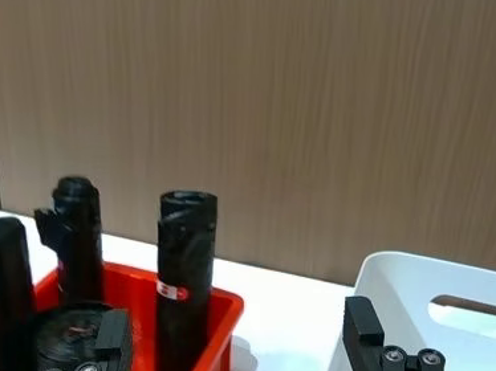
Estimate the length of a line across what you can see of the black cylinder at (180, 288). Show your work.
Actual size ≈ 4.1 cm
Edges: (158, 287), (210, 291)
Size in the image = √((210 - 158)² + (291 - 287)²) = 52 px
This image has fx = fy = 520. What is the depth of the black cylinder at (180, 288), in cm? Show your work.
Distance = focal length × actual size / size in the image = 520 × 4.1 / 52 = 41.0 cm
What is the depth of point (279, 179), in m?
0.582
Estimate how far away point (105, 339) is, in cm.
14.5
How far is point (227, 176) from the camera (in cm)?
60.1
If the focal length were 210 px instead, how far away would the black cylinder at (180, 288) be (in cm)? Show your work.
Distance = focal length × actual size / size in the image = 210 × 4.1 / 52 = 16.6 cm
